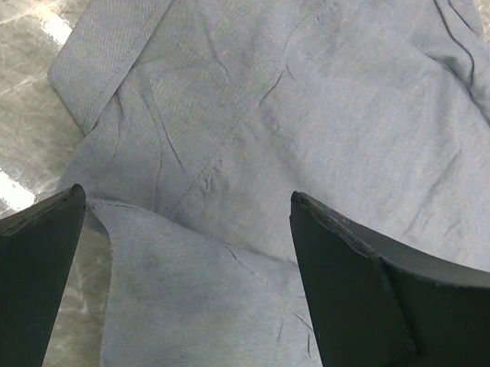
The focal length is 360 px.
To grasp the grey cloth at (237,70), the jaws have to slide right.
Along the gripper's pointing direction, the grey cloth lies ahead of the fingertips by 0.128 meters.
